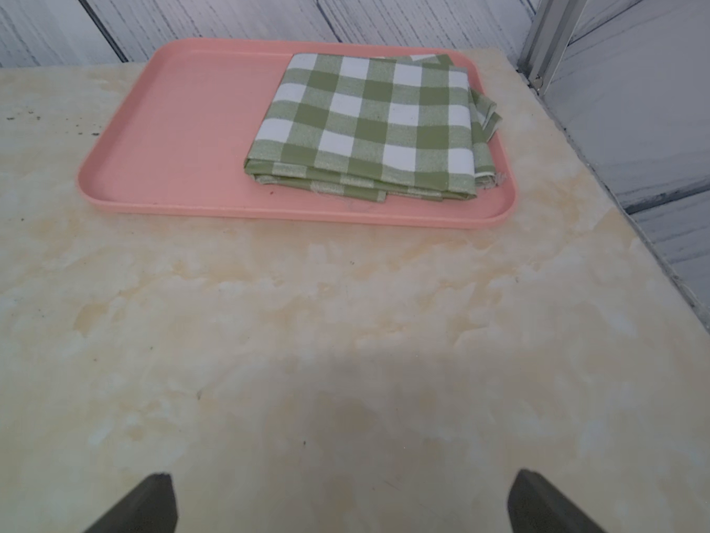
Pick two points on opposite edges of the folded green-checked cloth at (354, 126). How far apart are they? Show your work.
Physical size ~ 18.0 cm
Opposite edges: (260, 126), (495, 128)
Size in pixels = sqrt((495 - 260)**2 + (128 - 126)**2) = 235 px
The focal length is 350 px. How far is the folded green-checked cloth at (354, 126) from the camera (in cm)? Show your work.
Distance = focal length * physical size / size in pixels = 350 * 18.0 / 235 = 26.8 cm
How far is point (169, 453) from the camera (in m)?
0.161
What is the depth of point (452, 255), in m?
0.227
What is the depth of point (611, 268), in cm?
23.0
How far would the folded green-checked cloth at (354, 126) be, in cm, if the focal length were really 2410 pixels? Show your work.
Distance = focal length * physical size / size in pixels = 2410 * 18.0 / 235 = 184.6 cm
